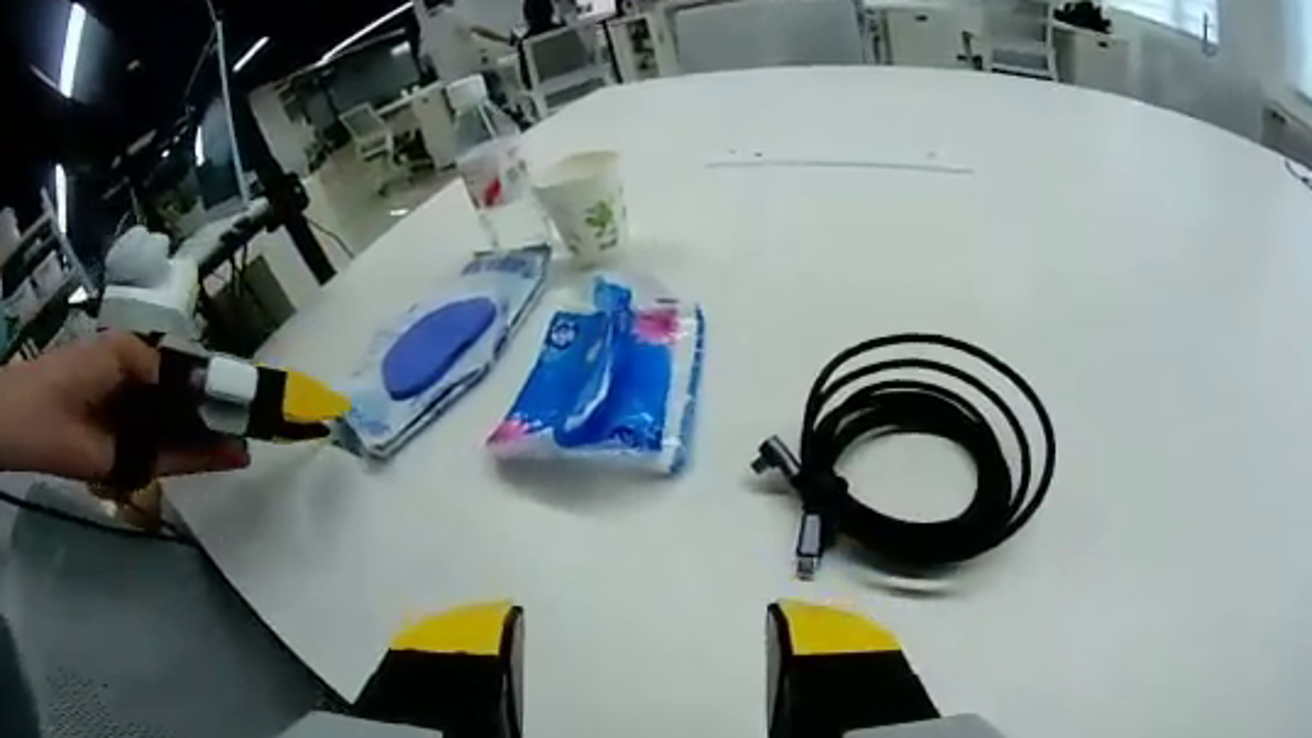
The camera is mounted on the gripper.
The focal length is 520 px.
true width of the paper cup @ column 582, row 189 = 2.3 inches
